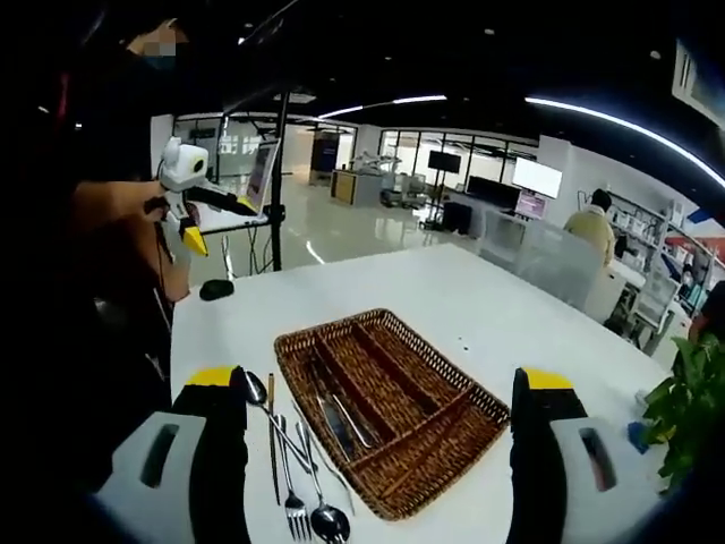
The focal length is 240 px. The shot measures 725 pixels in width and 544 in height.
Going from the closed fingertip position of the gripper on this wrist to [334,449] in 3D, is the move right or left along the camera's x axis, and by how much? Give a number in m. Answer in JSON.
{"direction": "left", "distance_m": 0.062}

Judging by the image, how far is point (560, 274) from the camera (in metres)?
0.889

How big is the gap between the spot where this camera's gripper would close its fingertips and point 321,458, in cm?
25.8

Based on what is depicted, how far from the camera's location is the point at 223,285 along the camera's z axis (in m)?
0.542

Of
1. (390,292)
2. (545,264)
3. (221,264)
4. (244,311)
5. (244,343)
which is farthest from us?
(221,264)

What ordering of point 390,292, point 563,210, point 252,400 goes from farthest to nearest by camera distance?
point 563,210
point 390,292
point 252,400

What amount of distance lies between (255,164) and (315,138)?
6.021 m

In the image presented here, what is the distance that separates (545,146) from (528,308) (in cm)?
493.1

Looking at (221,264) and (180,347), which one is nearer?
(180,347)

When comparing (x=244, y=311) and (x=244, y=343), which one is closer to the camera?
(x=244, y=343)

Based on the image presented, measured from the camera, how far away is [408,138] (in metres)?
5.882

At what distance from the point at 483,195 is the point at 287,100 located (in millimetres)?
4642

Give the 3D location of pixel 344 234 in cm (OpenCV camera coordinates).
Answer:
(-48.8, -47.3, 373.7)

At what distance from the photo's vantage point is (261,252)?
8.989 ft

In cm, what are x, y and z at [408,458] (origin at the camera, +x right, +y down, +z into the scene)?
(4.6, 27.6, 25.3)

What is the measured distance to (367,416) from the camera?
0.307 metres

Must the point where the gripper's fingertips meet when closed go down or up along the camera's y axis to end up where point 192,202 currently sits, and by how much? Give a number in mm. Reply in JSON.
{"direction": "up", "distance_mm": 166}

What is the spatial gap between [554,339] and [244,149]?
22.778ft

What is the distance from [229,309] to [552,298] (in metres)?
1.111

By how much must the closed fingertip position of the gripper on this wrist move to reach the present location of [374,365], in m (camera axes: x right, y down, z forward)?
(-0.014, 0.135, 0.290)

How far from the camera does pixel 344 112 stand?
5.676m

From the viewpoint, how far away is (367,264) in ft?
2.692

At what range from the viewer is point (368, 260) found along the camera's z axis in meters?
0.851

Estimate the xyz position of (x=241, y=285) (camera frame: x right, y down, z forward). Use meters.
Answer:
(-0.378, 0.060, 0.596)

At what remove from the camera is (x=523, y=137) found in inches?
164.17

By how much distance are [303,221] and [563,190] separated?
492.4 centimetres

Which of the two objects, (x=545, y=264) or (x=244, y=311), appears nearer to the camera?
(x=244, y=311)
